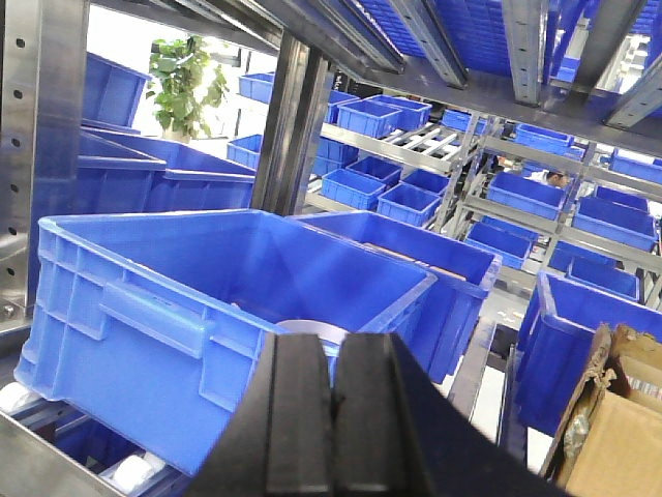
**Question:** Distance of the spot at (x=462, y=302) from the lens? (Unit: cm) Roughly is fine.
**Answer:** 76 centimeters

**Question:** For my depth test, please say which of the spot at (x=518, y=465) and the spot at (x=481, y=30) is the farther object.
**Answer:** The spot at (x=481, y=30)

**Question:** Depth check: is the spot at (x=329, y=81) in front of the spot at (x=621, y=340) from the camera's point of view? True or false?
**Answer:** False

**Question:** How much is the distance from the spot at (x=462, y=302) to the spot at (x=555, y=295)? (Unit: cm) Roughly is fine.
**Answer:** 44 centimeters

